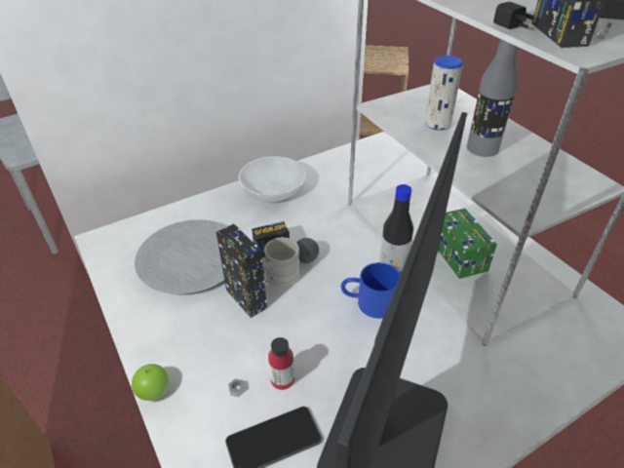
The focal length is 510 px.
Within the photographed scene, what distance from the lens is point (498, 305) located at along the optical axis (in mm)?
883

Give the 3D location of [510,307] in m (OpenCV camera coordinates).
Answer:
(0.397, 0.147, 1.020)

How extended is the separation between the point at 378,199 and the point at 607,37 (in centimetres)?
67.1

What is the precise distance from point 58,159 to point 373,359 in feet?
3.553

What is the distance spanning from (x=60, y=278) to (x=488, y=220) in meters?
1.715

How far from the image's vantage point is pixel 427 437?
2.687ft

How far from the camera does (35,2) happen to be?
101.4 centimetres

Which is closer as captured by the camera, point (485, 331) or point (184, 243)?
point (485, 331)

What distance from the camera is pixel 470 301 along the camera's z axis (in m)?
1.032

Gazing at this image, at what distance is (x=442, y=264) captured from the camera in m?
1.111

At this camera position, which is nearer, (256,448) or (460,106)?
(256,448)

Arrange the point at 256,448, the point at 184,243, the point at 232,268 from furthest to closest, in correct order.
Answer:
the point at 184,243, the point at 232,268, the point at 256,448

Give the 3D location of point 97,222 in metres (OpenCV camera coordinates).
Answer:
(-0.579, -0.030, 1.372)

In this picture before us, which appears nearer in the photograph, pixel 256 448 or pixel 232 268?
pixel 256 448

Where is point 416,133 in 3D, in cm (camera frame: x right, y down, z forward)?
(20.8, -20.0, 101.1)

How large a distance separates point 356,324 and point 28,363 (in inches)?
54.07

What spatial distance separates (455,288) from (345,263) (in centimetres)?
23.9

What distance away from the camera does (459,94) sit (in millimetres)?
1134

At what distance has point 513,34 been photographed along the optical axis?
0.688 meters

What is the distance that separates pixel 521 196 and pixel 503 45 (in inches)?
9.78

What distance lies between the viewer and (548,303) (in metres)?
1.027

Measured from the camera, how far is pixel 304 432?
829 millimetres

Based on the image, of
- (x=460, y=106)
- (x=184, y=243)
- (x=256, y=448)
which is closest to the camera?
(x=256, y=448)
